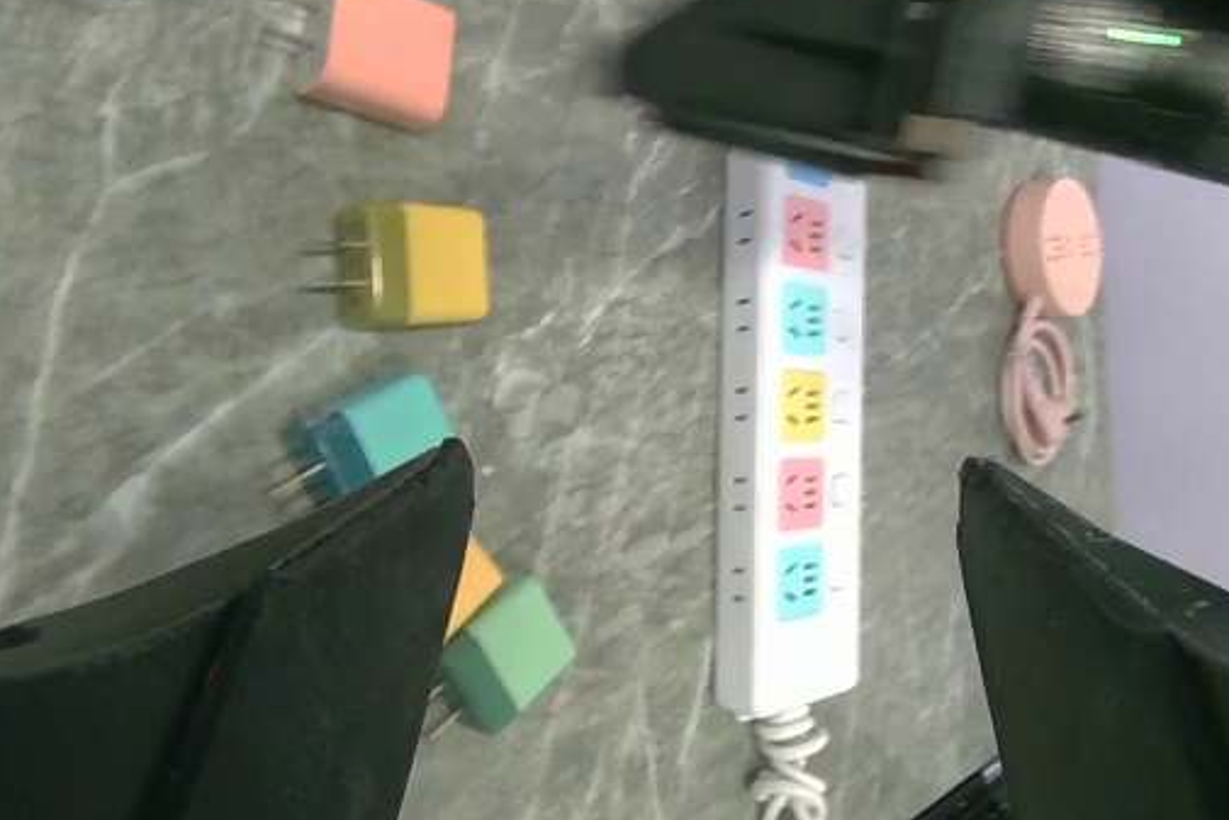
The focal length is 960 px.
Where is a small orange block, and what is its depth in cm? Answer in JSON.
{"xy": [378, 64], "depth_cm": 31.1}
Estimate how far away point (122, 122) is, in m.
0.28
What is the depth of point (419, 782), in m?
0.34
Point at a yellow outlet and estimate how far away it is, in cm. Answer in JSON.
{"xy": [806, 392], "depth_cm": 46.1}
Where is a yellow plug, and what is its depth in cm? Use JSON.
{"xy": [410, 259], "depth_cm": 31.7}
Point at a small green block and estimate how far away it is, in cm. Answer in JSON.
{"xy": [514, 646], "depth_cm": 34.5}
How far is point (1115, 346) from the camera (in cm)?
81.4
